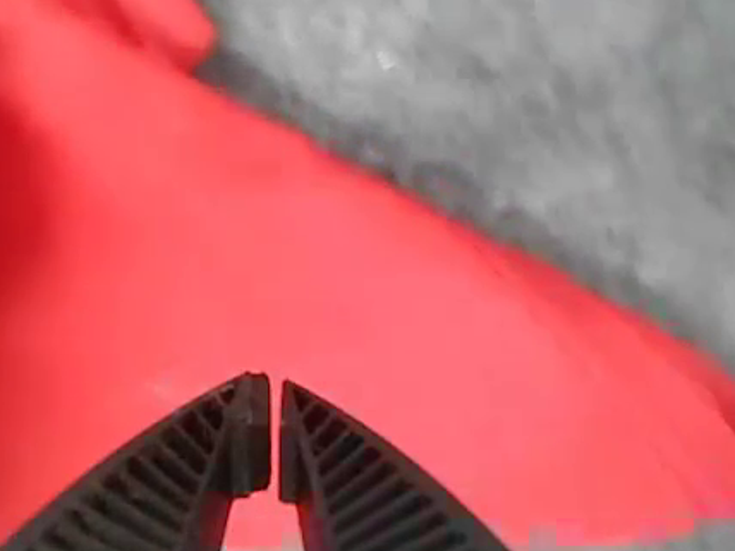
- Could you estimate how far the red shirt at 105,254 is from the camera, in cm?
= 19.3
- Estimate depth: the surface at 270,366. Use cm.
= 20.3
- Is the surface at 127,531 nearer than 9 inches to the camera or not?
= Yes.
